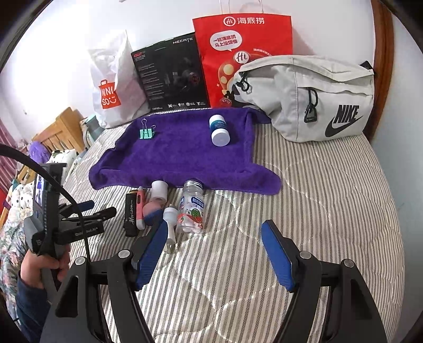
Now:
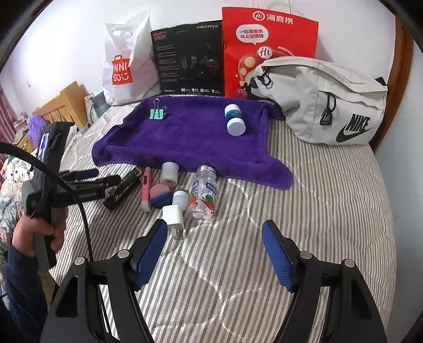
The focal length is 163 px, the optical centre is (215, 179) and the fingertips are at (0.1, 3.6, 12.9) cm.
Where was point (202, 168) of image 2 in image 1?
[188, 183]
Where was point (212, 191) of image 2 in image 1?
[198, 204]
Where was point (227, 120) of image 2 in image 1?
[211, 131]
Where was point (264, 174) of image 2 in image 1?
[250, 182]
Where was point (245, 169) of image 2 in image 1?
[230, 180]
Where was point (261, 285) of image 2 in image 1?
[253, 293]
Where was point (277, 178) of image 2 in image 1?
[264, 184]
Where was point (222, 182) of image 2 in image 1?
[210, 194]
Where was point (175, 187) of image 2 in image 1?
[166, 204]
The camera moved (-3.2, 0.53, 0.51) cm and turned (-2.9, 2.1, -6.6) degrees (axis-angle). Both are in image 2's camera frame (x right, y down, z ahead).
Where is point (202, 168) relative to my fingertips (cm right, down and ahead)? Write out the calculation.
Same point in image 1: (188, 183)
Lens distortion: small
Corrected for the turn = (188, 183) rotated by (2.9, -2.1, 6.6) degrees = (182, 171)
Disparity in x = 182 - 202 = -20 px
Pixels from centre = 182 - 215 = -33 px
Depth = (focal length × move right - pixels from centre × move ahead) / disparity = (163 × (-3.2) - (-33) × 0.51) / (-20) = (-521.6 - (-16.83)) / (-20) = -504.77 / (-20) = 25.2 cm
Right of the camera = (x - centre x) × depth / focal length = (202 - 215) × 25.2 / 163 = -2.0 cm
Down from the camera = (y - centre y) × depth / focal length = (168 - 179) × 25.2 / 163 = -1.7 cm
From the fingertips = (right, down, depth) - fingertips = (-2.0, -1.7, 25.2) - (0.1, 3.6, 12.9) = (-2.1, -5.3, 12.3) cm
Between the fingers? no
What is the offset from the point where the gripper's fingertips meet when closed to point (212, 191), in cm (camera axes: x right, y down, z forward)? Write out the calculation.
Same point in image 1: (198, 204)
Lens distortion: small
Corrected for the turn = (198, 204) rotated by (2.9, -2.1, 6.6) degrees = (190, 193)
Disparity in x = 190 - 212 = -22 px
Pixels from centre = 190 - 215 = -25 px
Depth = (focal length × move right - pixels from centre × move ahead) / disparity = (163 × (-3.2) - (-25) × 0.51) / (-22) = (-521.6 - (-12.75)) / (-22) = -508.85 / (-22) = 23.1 cm
Right of the camera = (x - centre x) × depth / focal length = (212 - 215) × 23.1 / 163 = -0.4 cm
Down from the camera = (y - centre y) × depth / focal length = (191 - 179) × 23.1 / 163 = 1.7 cm
From the fingertips = (right, down, depth) - fingertips = (-0.4, 1.7, 23.1) - (0.1, 3.6, 12.9) = (-0.5, -1.9, 10.2) cm
Between the fingers? no
